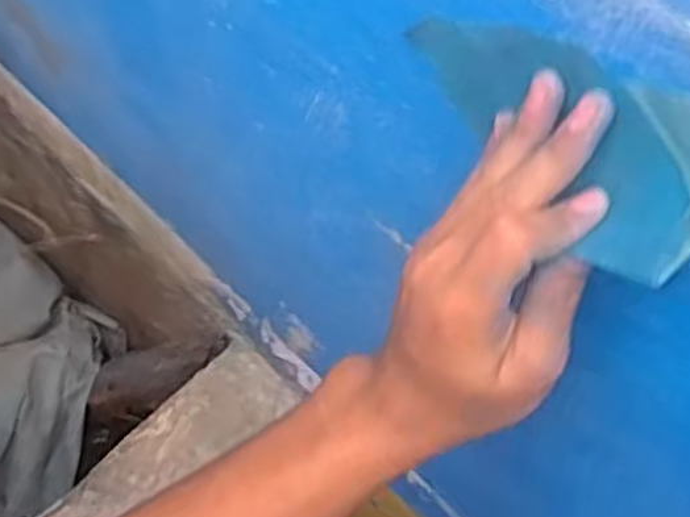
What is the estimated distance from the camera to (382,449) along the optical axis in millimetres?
422

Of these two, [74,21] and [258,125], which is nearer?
[258,125]

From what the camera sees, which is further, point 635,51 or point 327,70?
point 327,70

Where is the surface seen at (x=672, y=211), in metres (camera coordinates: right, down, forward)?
(0.107, -0.017, 0.342)

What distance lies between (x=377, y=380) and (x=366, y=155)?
0.133 metres

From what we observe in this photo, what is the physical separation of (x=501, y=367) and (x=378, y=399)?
58 mm

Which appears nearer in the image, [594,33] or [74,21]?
[594,33]

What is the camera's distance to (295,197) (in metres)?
0.603

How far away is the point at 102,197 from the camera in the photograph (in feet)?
3.149

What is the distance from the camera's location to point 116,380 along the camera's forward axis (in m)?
1.170

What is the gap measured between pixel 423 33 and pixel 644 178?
0.105 metres

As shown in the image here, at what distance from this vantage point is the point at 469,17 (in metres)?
0.371

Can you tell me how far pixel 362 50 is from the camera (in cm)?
44.1

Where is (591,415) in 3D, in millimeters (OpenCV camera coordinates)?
(122, 79, 524)

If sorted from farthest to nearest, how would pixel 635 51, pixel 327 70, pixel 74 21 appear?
pixel 74 21 > pixel 327 70 > pixel 635 51

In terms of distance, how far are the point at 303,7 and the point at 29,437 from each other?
0.860 m

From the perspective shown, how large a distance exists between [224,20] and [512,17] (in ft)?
0.686

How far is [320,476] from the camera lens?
1.386 feet

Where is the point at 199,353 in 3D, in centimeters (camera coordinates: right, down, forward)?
(-15.1, 9.8, 97.0)

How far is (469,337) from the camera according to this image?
0.376 m

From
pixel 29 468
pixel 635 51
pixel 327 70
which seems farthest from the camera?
pixel 29 468

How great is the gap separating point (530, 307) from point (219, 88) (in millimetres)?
283

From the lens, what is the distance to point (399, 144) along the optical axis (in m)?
0.475
